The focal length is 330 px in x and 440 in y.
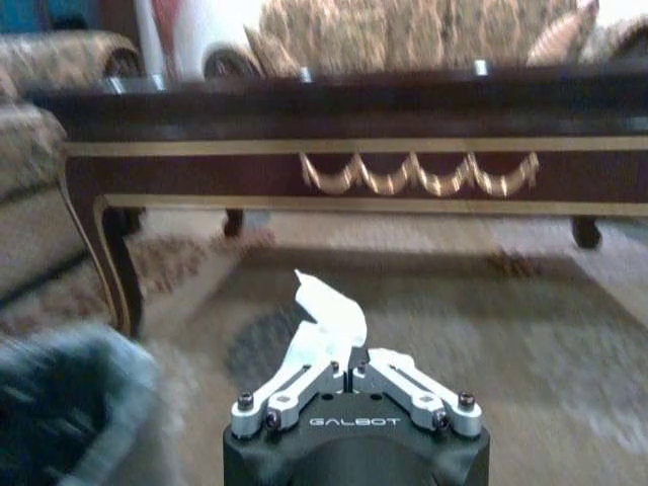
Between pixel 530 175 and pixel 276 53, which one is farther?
pixel 276 53

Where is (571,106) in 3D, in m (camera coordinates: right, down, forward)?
(0.421, -0.183, 0.569)

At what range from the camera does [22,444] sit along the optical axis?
0.38 meters

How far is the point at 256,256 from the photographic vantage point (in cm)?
133.1

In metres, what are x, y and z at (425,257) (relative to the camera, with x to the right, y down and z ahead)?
(0.372, 0.029, 1.265)

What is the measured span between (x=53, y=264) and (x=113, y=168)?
2.200 ft

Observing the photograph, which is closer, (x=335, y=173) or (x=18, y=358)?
(x=18, y=358)

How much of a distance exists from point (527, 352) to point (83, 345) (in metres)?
0.90

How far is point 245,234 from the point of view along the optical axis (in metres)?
1.53

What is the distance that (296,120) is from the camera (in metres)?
0.66

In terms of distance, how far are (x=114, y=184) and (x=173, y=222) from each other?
38.58 inches

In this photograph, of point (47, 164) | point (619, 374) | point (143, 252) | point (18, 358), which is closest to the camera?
point (18, 358)

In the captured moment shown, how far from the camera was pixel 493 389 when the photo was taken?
716 millimetres

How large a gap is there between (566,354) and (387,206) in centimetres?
53.9

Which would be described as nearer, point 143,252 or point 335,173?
point 335,173

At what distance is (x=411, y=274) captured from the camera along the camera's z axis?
1.16 m

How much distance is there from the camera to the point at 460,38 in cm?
203.7

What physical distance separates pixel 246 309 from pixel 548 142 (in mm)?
828

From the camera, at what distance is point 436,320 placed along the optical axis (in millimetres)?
933

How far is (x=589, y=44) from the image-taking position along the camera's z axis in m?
1.56

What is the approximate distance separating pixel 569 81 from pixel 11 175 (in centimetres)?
142.4

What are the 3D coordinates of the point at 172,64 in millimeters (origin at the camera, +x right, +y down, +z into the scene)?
(-1223, -1071, 2546)

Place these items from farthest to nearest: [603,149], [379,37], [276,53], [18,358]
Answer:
1. [379,37]
2. [276,53]
3. [603,149]
4. [18,358]
